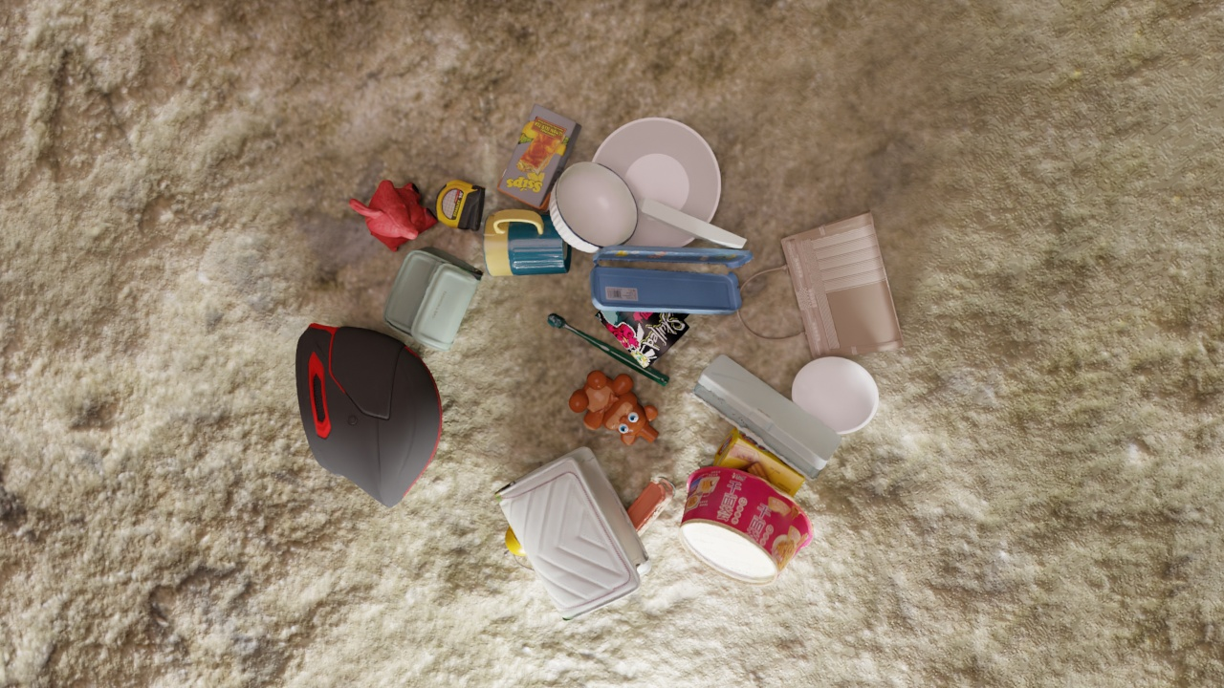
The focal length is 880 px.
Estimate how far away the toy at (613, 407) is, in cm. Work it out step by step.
Edge pixels: (569, 407), (656, 408)
Real span ≈ 11.9 cm
Span in the image = √((656 − 569)² + (408 − 407)²) = 87 px
Depth = focal length × real span / span in the image = 880 × 11.9 / 87 = 120.4 cm
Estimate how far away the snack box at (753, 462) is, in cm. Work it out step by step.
Edge pixels: (722, 444), (795, 495)
Real span ≈ 11.9 cm
Span in the image = √((795 − 722)² + (495 − 444)²) = 89 px
Depth = focal length × real span / span in the image = 880 × 11.9 / 89 = 117.7 cm
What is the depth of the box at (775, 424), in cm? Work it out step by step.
Edge pixels: (703, 370), (829, 460)
Real span ≈ 20.2 cm
Span in the image = √((829 − 703)² + (460 − 370)²) = 155 px
Depth = focal length × real span / span in the image = 880 × 20.2 / 155 = 114.7 cm
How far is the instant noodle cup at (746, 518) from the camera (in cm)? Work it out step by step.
Edge pixels: (680, 525), (811, 525)
Real span ≈ 17.0 cm
Span in the image = 811 − 680 = 131 px
Depth = focal length × real span / span in the image = 880 × 17.0 / 131 = 114.2 cm
